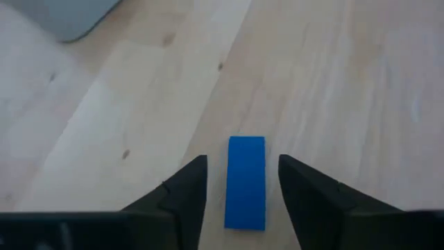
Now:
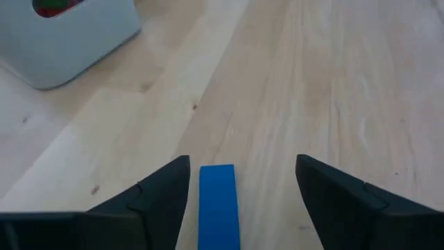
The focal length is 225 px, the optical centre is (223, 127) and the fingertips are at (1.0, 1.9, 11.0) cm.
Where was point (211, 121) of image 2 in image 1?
[239, 84]
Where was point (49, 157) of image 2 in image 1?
[80, 119]
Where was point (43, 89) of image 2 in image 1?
[65, 42]
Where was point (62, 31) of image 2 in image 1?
out of view
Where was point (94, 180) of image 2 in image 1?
[123, 144]
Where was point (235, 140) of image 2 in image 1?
[265, 106]
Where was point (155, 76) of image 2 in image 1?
[176, 26]
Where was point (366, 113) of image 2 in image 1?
[424, 80]
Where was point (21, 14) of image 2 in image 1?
out of view
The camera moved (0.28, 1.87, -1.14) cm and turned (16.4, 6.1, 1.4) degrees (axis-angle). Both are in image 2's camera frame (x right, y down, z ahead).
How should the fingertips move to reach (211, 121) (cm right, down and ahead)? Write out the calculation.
Match in image 1: (239, 84)
Lens distortion: small
Without the rotation = (239, 84) rotated by (-16.4, -6.1, -1.4) degrees = (215, 149)
Disparity in y = 149 - 121 = 28 px
Pixels from centre = 149 - 127 = 22 px
Depth = (focal length * move down - pixels from centre * move ahead) / disparity = (225 * 1.87 - 22 * (-1.14)) / 28 = (420.75 - (-25.08)) / 28 = 445.83 / 28 = 15.9 cm
Right of the camera = (x - centre x) * depth / focal length = (211 - 223) * 15.9 / 225 = -0.8 cm
Down from the camera = (y - centre y) * depth / focal length = (121 - 127) * 15.9 / 225 = -0.4 cm
Offset = (right, down, depth) - fingertips = (-0.8, -0.4, 15.9) - (1.0, 1.9, 11.0) = (-1.8, -2.3, 4.9) cm
Between the fingers? no
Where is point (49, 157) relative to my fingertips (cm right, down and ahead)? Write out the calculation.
Match in image 1: (80, 119)
Lens distortion: small
Without the rotation = (80, 119) rotated by (-16.4, -6.1, -1.4) degrees = (38, 191)
Disparity in y = 191 - 157 = 34 px
Pixels from centre = 191 - 127 = 64 px
Depth = (focal length * move down - pixels from centre * move ahead) / disparity = (225 * 1.87 - 64 * (-1.14)) / 34 = (420.75 - (-72.96)) / 34 = 493.71 / 34 = 14.5 cm
Right of the camera: about -11.4 cm
Down from the camera: about 2.0 cm
Offset = (right, down, depth) - fingertips = (-11.4, 2.0, 14.5) - (1.0, 1.9, 11.0) = (-12.4, 0.1, 3.5) cm
Between the fingers? no
